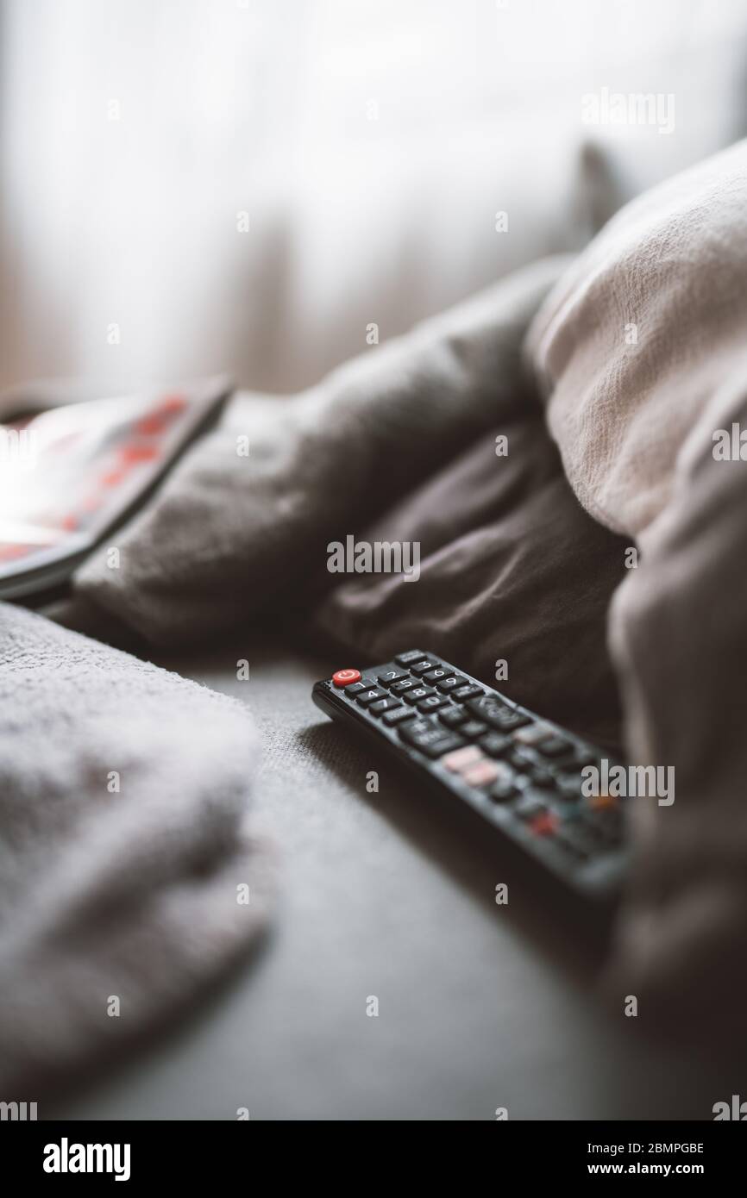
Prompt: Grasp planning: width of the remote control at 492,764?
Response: 0.043 metres

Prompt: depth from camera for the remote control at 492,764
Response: 0.427 metres

